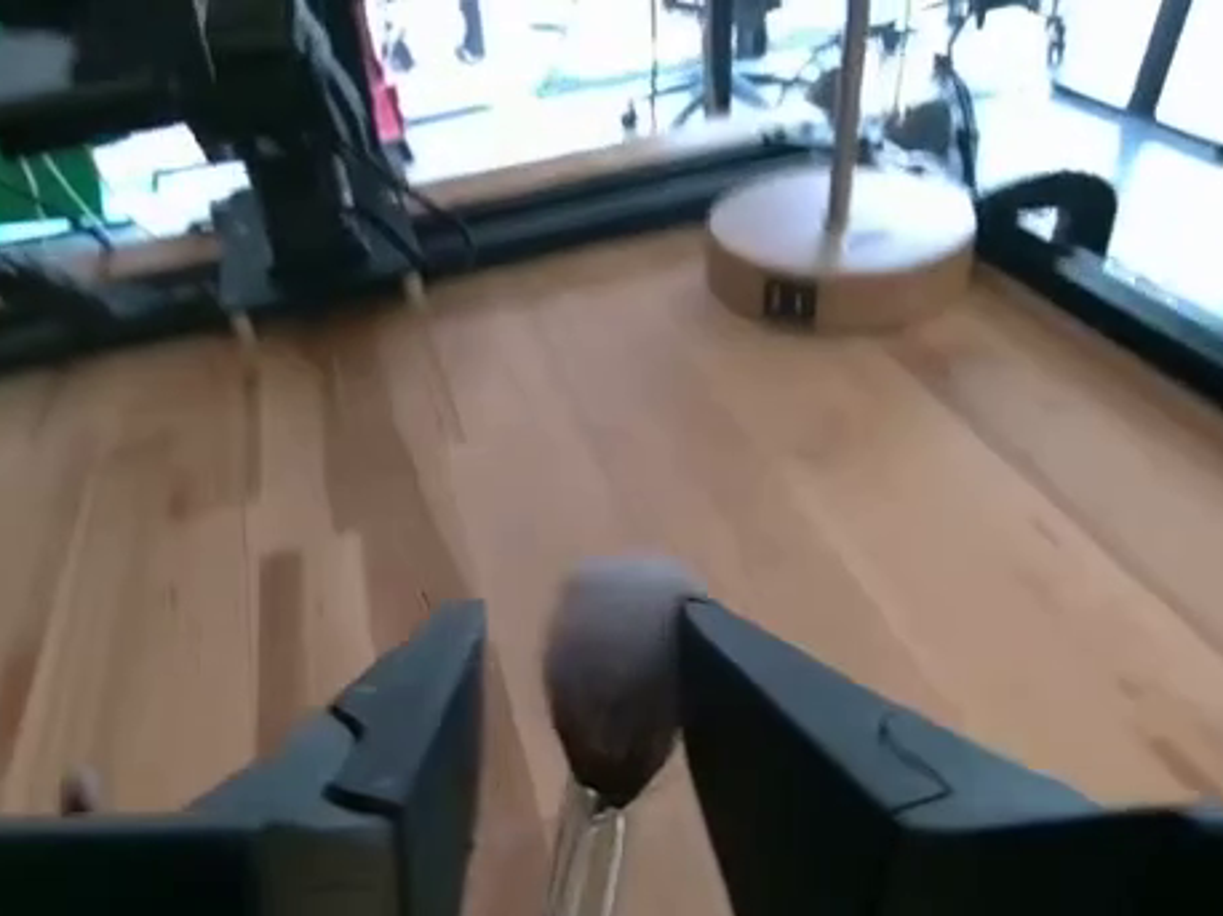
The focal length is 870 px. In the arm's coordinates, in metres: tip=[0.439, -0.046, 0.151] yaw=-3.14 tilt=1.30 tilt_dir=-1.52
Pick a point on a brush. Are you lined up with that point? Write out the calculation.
Brush: pixel (612, 701)
Where the gripper would land if lowered vertically: (597, 653)
Offset right in the image ≈ 0.002 m
Offset up in the image ≈ -0.005 m
Image right, in the arm's axes = (cos(yaw), sin(yaw)) = (cos(-3.14), sin(-3.14)) = (-1.000, -0.002)
Image up, in the arm's axes = (-sin(yaw), cos(yaw)) = (0.002, -1.000)
Move = offset right × image right + offset up × image up = 0.002 × (-1.000, -0.002) + (-0.005) × (0.002, -1.000) = (-0.002, 0.005) m
Goal = tip + move = (0.439, -0.046) + (-0.002, 0.005) = (0.437, -0.041) m
Length of the move = √((-0.002)² + 0.005²) = 0.005 m
Lined up (within 0.02 m)? 0.005 < 0.02, so yes
